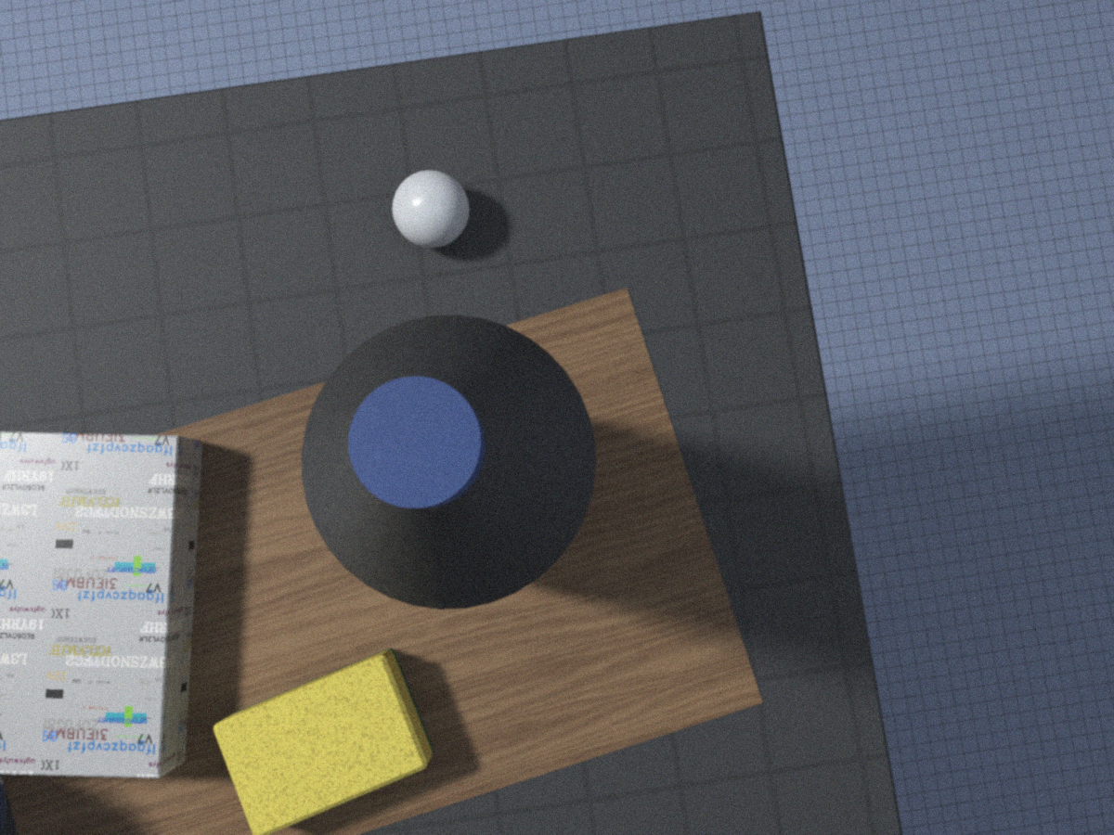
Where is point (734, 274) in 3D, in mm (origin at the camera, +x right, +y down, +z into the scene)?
(92, -75, 568)

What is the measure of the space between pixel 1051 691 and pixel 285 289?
1234mm

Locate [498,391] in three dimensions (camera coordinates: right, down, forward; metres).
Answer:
(-0.015, -0.007, 0.288)

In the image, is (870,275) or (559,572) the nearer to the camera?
(559,572)

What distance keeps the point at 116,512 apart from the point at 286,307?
0.132m

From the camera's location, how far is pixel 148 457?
522mm

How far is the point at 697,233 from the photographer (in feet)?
1.869

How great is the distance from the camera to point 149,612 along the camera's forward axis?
1.689ft

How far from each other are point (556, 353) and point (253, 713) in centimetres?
22.9

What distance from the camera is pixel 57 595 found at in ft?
1.692

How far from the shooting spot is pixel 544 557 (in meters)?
0.316

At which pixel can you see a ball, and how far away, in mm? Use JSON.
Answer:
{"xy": [431, 209], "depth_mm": 532}

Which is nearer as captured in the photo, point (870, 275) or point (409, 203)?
point (409, 203)

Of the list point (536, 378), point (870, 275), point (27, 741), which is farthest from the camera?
point (870, 275)

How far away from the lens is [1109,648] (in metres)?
1.426

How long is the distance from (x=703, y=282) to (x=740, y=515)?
122 mm

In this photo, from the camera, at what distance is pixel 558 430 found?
30.6 cm

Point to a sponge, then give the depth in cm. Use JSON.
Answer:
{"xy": [324, 742], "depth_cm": 51.4}

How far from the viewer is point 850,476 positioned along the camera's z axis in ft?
4.745
